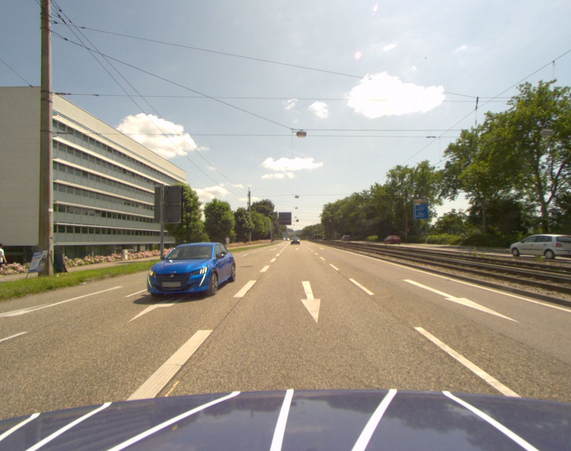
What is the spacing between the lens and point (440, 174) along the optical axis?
1662 inches

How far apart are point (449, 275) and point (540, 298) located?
4354mm

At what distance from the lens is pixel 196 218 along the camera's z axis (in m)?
35.9

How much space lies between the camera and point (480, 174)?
33134 mm

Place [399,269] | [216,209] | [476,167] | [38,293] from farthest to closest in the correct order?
[216,209]
[476,167]
[399,269]
[38,293]

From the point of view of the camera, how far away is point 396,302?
24.5 feet

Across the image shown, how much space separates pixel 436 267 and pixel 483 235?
101 ft

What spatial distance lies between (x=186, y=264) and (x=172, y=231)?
2866cm

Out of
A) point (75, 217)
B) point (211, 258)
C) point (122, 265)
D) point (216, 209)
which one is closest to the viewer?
point (211, 258)

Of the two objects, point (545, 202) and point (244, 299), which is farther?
point (545, 202)

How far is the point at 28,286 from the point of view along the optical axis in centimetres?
1067

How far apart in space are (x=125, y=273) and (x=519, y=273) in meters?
17.3

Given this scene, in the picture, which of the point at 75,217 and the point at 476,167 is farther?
the point at 75,217

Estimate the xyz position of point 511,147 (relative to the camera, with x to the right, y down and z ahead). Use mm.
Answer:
(22038, -7511, 29495)

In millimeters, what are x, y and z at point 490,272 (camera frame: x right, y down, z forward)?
(8858, 2046, 12862)

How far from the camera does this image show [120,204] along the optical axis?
6749 centimetres

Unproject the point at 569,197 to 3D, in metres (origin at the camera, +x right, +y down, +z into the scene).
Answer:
(26.86, -2.59, 28.35)

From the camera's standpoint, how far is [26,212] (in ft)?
157

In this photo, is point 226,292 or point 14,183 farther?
point 14,183

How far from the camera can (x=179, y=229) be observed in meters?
34.9

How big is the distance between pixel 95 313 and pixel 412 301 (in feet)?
25.6

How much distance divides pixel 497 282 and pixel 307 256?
15.5m

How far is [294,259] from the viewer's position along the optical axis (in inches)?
879
